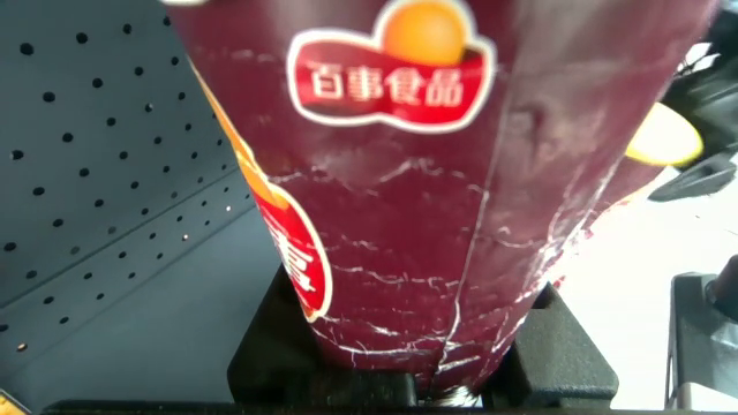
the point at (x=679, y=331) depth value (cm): 45
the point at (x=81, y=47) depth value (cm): 20
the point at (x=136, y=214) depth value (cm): 27
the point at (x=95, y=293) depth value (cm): 27
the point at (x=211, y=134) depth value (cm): 30
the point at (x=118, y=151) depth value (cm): 24
